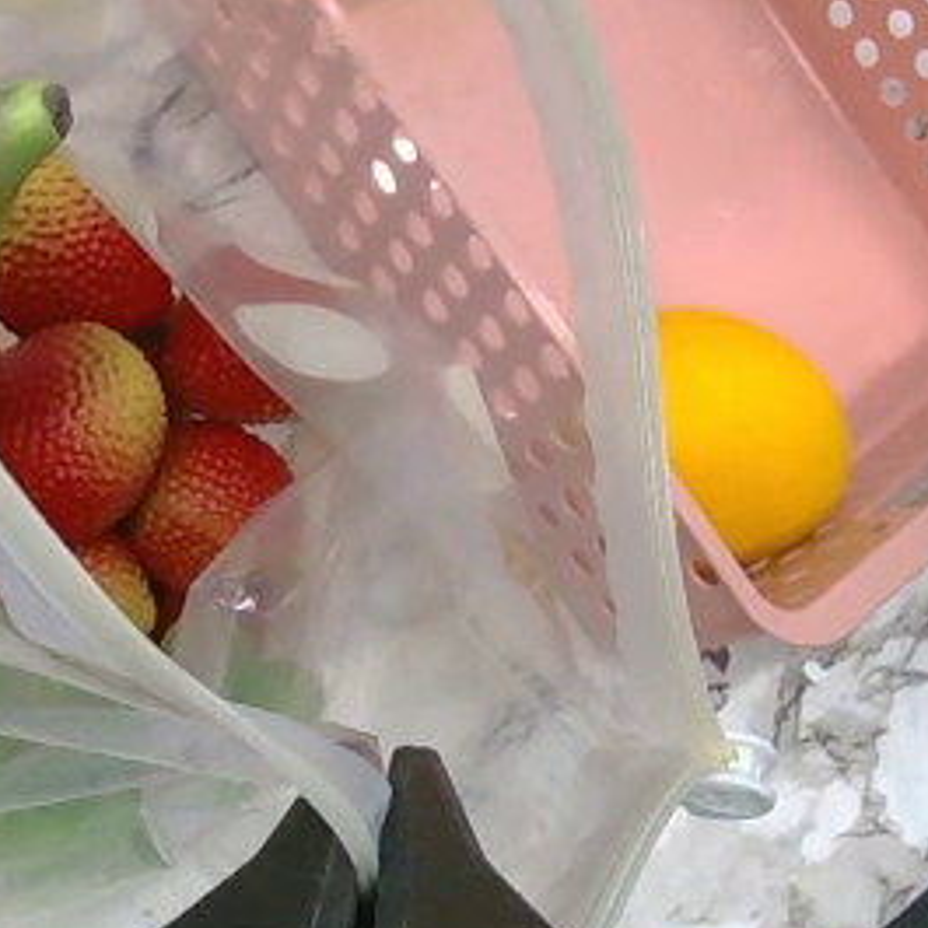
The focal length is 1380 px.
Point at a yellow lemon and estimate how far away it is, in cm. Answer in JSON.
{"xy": [754, 411], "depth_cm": 33.8}
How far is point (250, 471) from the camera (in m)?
0.273
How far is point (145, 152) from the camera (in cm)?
36.3
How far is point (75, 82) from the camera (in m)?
0.359
